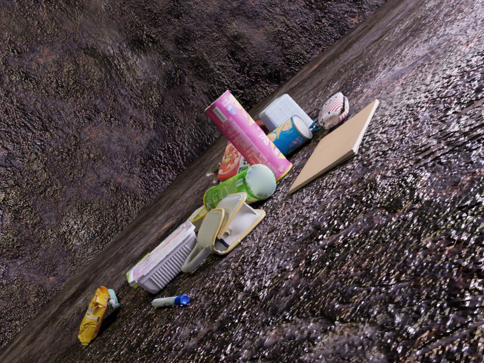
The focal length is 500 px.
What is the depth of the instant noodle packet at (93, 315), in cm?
113.0
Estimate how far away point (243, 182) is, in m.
1.015
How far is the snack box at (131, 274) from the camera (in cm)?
128.2
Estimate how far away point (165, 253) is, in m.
1.010
